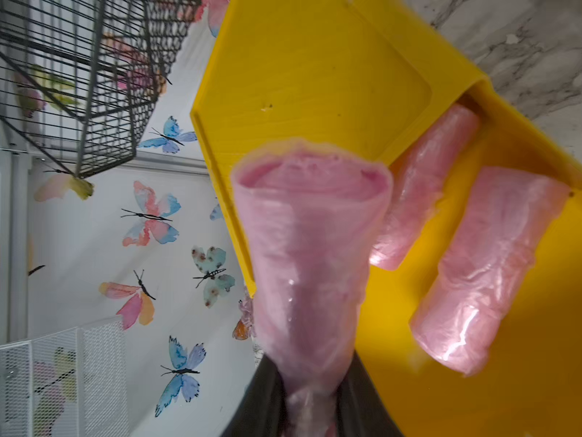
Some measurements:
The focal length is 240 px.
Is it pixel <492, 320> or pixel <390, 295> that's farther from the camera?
Pixel <390, 295>
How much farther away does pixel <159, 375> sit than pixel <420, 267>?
37.9 cm
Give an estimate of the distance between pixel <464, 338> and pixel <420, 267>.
5.0 cm
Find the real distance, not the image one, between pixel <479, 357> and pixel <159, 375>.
62.0 cm
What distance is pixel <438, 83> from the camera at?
9.3 cm
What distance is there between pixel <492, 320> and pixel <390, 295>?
7.1 cm
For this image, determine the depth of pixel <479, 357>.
12.5 cm
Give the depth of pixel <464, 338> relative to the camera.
12.5 cm
